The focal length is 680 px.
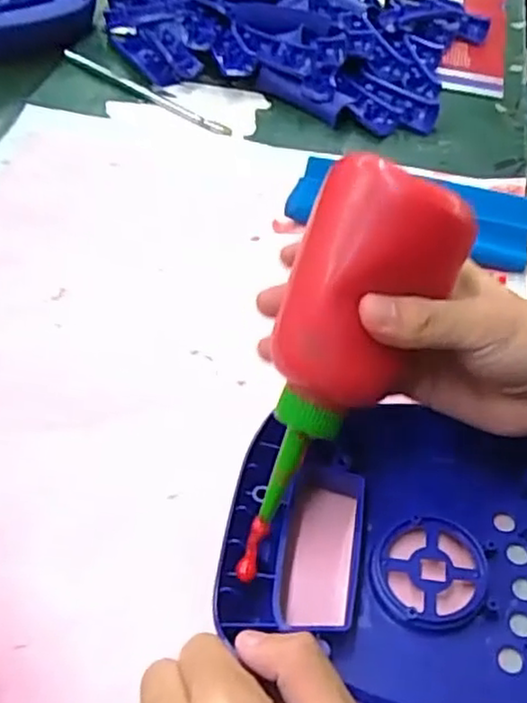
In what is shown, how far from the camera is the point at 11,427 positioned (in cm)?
38.3

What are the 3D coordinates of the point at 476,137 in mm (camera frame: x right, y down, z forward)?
(185, -183, 585)

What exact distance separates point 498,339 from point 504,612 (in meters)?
0.13

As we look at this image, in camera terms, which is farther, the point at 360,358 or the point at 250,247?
the point at 250,247

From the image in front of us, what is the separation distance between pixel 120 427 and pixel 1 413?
64mm

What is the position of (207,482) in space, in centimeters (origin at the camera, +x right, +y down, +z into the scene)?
(-2.8, 6.9, 35.8)

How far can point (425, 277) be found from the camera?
0.28 m

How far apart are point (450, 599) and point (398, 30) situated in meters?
0.54

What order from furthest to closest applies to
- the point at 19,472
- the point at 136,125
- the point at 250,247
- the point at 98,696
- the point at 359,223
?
the point at 136,125
the point at 250,247
the point at 19,472
the point at 98,696
the point at 359,223

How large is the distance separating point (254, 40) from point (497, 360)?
17.47 inches

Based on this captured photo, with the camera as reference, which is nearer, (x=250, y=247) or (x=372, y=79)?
(x=250, y=247)

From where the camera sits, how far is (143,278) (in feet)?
1.53

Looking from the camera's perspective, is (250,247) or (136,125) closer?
(250,247)

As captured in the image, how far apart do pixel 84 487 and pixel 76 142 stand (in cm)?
30.9

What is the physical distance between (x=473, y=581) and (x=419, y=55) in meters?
0.52

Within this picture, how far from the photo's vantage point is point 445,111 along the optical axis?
60.2 cm

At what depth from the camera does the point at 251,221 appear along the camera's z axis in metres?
0.50

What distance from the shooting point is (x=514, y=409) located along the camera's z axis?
305mm

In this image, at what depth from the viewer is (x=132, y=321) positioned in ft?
1.44

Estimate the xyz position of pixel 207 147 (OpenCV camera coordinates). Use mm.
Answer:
(-41, -157, 557)

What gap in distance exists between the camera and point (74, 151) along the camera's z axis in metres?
0.56

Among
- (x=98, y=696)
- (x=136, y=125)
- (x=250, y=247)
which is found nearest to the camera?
(x=98, y=696)

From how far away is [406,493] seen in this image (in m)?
0.35
